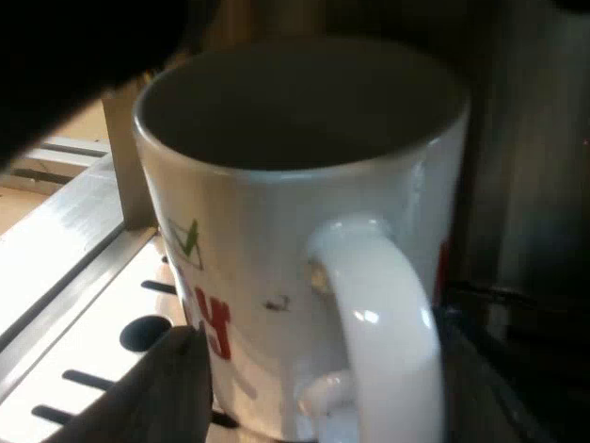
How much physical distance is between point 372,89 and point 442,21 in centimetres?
2.8

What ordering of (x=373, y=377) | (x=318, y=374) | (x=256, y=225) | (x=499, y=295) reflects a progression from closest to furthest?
(x=373, y=377) < (x=256, y=225) < (x=318, y=374) < (x=499, y=295)

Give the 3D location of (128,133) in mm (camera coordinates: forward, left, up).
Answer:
(245, 70, 37)

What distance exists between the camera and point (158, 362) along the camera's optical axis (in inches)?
3.82

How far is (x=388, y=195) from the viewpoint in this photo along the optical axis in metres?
0.125

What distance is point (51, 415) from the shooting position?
0.193 m

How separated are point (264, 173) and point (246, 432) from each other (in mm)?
99

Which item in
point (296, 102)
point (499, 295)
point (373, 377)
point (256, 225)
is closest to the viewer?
point (373, 377)

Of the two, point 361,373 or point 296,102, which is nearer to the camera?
point 361,373

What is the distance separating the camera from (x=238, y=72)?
178 millimetres

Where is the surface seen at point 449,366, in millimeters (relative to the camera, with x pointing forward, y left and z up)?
(110, -30, -28)

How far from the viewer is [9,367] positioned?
213 millimetres

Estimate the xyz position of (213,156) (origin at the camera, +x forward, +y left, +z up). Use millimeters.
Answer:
(184, 26, 21)

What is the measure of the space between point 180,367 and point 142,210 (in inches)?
6.94

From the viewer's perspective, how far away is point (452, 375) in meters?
0.109

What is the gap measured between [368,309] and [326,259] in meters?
0.019

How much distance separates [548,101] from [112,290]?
0.588 feet

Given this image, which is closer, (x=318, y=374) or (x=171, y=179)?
(x=171, y=179)

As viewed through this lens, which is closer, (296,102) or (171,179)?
(171,179)

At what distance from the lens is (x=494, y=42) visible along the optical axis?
16.8 cm

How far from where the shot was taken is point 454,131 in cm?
13.3

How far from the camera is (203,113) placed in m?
0.177

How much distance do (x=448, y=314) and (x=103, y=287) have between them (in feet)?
0.580
